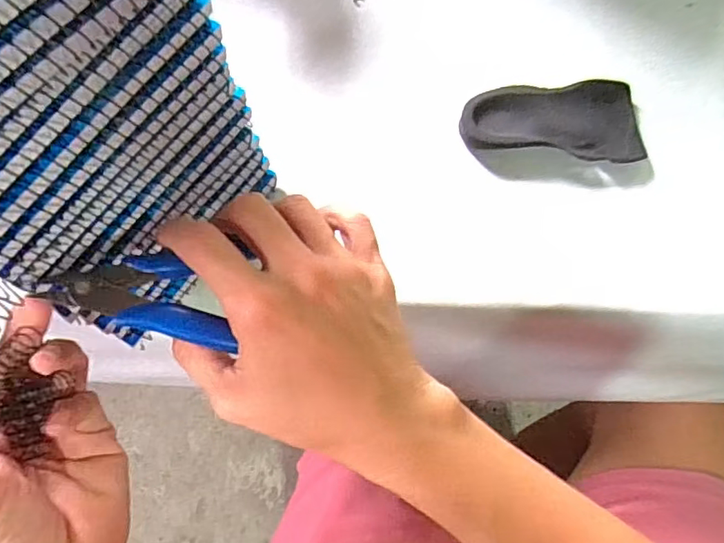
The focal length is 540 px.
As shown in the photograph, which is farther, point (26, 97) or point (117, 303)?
point (117, 303)

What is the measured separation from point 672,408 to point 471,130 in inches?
13.99

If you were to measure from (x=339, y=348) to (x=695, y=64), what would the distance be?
350 millimetres

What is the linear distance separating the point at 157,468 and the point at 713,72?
103.1 centimetres

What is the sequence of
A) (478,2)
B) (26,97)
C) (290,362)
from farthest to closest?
(478,2), (290,362), (26,97)

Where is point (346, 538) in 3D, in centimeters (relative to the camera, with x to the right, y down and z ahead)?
(-1.1, 19.3, 38.7)

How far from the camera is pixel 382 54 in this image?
1.241 feet

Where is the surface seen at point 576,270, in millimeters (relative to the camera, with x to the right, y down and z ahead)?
(132, -1, 327)

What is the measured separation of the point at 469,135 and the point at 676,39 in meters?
0.175

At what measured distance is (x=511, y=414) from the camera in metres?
1.070

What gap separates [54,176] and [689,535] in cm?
51.1

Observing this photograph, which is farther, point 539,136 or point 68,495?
point 539,136

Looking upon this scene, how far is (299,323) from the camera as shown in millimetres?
200

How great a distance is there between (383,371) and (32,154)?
144mm

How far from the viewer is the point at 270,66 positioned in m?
0.372

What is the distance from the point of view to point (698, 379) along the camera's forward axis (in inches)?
16.66

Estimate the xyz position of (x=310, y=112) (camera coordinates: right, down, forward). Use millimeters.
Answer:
(-34, -105, 362)

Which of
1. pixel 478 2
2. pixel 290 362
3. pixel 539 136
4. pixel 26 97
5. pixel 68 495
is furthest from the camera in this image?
pixel 478 2

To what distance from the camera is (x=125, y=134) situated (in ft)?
0.703

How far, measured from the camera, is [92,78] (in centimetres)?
19.2

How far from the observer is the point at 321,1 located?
39.5 cm

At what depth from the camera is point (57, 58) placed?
0.170 m

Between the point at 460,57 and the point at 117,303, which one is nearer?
the point at 117,303
